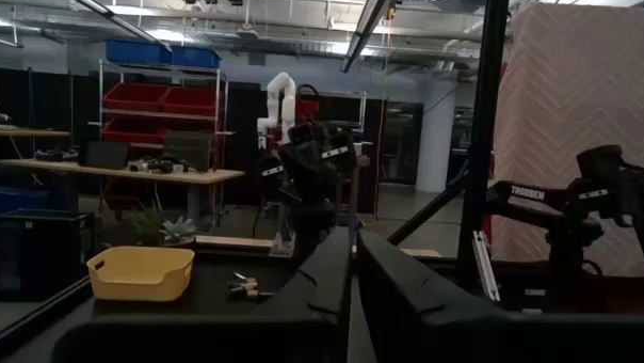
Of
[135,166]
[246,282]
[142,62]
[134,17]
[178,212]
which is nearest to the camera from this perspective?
[246,282]

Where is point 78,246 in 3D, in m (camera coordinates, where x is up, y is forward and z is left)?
(-0.396, 2.086, 1.492)

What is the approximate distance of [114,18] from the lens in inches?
153.24

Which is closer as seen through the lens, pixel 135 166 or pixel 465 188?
pixel 465 188

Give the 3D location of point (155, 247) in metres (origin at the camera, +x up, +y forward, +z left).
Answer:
(-0.125, 0.651, 0.317)

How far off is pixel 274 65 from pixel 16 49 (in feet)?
9.738

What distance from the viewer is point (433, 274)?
7.3 cm

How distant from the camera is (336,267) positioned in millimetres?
77

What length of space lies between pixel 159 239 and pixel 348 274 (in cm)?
66.1

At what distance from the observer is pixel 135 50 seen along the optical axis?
3517 millimetres

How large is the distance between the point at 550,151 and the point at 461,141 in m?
3.464

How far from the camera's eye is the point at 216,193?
3659 millimetres

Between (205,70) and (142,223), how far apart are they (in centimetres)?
335.9

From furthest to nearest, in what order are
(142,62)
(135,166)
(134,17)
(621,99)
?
(134,17), (142,62), (135,166), (621,99)

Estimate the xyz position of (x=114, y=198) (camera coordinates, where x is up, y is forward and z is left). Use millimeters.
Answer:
(-172, 3509, 2127)

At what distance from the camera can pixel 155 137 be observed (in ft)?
11.418

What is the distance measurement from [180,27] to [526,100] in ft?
13.544

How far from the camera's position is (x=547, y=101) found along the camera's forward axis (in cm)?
146.0

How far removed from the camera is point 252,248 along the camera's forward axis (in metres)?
0.809

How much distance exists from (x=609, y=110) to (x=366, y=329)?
1.583 m

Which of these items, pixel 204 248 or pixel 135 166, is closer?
pixel 204 248

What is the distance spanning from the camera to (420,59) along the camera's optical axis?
472.6 centimetres

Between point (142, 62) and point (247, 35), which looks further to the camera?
point (247, 35)
